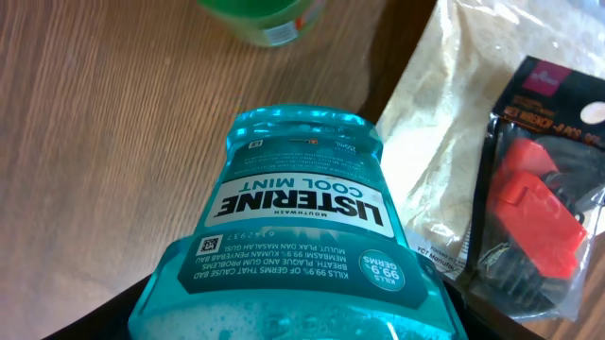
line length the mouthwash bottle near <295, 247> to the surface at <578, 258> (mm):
142
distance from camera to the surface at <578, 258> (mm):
133
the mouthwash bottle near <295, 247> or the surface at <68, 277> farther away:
surface at <68, 277>
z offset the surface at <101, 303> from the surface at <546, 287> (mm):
90
